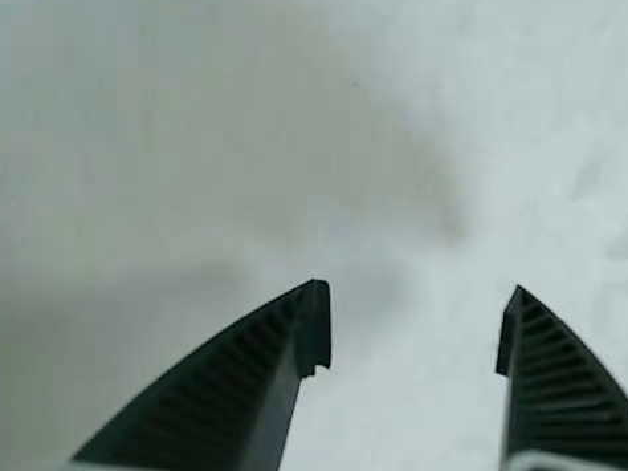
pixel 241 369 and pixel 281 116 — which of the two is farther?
pixel 281 116

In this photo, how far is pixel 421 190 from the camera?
0.142m

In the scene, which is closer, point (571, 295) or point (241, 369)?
point (241, 369)

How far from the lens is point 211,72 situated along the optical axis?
0.139 meters

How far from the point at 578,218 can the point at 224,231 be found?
3.39 inches

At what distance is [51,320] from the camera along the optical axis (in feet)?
0.472

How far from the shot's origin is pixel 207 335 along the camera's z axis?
0.145m

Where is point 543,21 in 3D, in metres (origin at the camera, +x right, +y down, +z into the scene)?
(0.055, -0.051, 0.138)

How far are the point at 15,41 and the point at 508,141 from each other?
0.376 feet

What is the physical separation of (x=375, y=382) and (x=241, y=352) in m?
0.049

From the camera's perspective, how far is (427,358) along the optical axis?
14.6 cm

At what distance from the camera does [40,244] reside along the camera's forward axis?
142 millimetres

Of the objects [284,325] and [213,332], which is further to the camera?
[213,332]

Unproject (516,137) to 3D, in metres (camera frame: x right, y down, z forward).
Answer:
(0.049, -0.024, 0.141)

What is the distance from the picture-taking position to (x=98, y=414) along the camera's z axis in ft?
0.480

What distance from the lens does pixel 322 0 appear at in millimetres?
137

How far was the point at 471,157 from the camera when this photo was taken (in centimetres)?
14.1

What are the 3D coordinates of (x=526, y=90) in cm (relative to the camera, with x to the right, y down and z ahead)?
(5.1, -3.5, 14.0)

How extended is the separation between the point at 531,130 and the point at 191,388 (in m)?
0.097

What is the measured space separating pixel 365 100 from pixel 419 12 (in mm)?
24

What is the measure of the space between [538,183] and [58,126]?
0.369ft
